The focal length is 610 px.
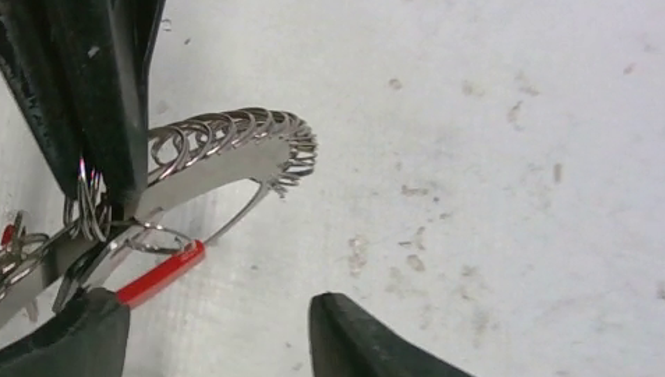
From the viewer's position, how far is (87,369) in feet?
0.361

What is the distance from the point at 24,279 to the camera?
0.117 metres

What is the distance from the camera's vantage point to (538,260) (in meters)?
0.354

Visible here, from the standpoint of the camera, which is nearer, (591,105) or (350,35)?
(350,35)

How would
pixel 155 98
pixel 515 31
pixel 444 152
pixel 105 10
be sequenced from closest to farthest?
1. pixel 105 10
2. pixel 155 98
3. pixel 444 152
4. pixel 515 31

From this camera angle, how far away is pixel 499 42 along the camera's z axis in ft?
1.276

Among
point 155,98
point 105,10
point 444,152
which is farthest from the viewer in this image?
point 444,152

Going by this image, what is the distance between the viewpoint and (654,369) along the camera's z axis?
1.197 feet

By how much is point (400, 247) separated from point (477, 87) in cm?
11.3

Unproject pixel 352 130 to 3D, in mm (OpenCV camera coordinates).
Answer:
(9, -30, 330)

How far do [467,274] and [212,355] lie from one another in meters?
0.144

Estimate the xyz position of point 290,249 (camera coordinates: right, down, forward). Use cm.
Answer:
(-2.1, 3.0, 29.7)

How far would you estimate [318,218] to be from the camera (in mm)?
308

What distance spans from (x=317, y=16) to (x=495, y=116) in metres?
0.118

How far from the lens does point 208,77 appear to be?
1.002 feet

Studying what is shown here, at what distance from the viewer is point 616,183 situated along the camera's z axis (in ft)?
1.292

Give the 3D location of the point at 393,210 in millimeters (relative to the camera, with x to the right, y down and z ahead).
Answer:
(31, 12, 326)

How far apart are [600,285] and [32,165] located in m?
0.311

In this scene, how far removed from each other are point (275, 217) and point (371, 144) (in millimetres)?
70

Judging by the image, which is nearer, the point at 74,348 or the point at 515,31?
the point at 74,348

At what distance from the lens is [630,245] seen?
38.4cm
